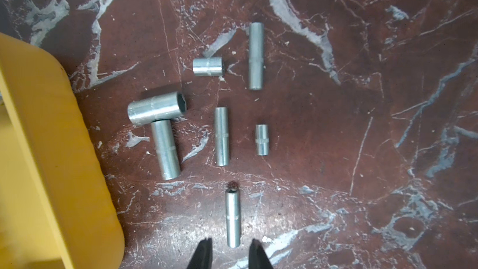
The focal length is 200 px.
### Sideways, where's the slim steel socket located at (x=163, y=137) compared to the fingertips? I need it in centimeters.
Left by 5.7 centimeters.

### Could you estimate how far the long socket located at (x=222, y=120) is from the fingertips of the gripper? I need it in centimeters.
9.5 centimeters.

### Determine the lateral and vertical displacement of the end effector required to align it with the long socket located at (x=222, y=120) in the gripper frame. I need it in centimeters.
Left by 0.6 centimeters, up by 2.5 centimeters.

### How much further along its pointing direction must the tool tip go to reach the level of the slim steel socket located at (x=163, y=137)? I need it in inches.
3.5 inches.

